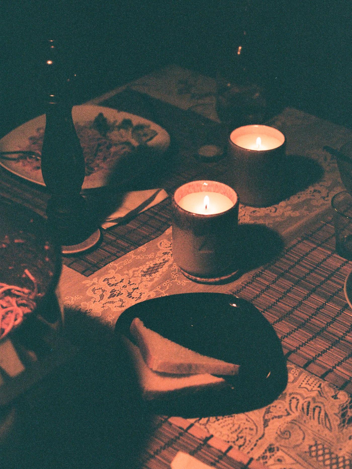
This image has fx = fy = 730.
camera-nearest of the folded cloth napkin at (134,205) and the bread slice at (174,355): bread slice
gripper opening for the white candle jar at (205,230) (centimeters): 7.7
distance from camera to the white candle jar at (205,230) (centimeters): 85.2
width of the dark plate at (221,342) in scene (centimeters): 17.7
